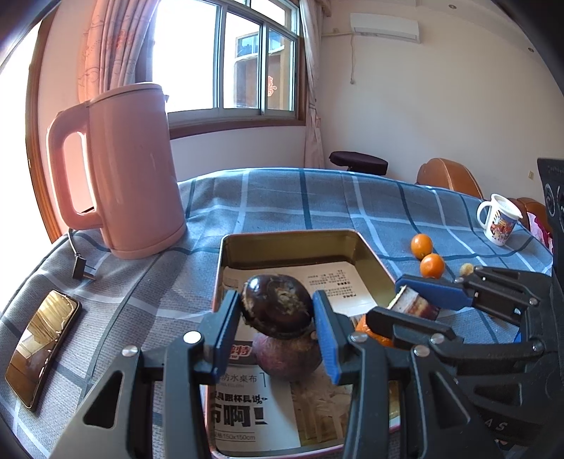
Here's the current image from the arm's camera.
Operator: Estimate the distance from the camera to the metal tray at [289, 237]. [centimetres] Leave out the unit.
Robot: 23.5
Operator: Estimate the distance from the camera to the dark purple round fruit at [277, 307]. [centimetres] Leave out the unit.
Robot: 10.7
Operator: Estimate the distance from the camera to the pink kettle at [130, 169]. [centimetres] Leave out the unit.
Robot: 21.5
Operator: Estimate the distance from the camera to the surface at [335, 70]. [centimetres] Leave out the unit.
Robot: 185.7
